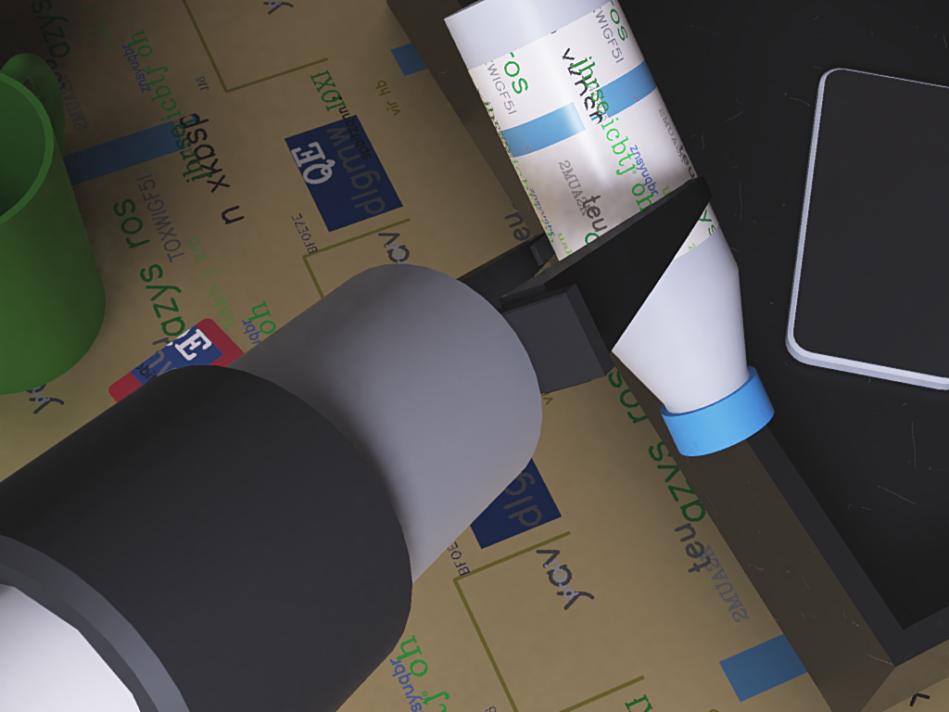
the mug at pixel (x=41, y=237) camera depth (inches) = 23.8
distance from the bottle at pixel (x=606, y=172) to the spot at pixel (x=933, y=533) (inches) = 11.5
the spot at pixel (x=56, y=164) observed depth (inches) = 23.7
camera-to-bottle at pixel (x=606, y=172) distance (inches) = 16.9
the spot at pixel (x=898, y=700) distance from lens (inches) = 24.1
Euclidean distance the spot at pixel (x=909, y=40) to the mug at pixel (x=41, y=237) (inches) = 16.6
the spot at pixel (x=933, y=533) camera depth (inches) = 25.6
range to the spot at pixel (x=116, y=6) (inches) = 30.6
